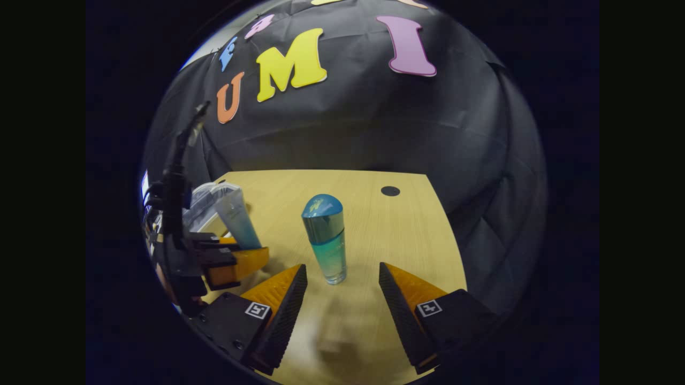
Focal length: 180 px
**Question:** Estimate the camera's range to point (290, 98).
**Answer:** 54.4 centimeters.

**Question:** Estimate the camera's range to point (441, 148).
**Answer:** 53.8 centimeters.

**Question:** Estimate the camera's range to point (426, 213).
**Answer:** 40.3 centimeters.

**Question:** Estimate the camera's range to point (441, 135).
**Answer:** 50.8 centimeters.

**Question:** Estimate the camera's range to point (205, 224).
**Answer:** 31.8 centimeters.

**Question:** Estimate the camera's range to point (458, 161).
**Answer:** 54.4 centimeters.

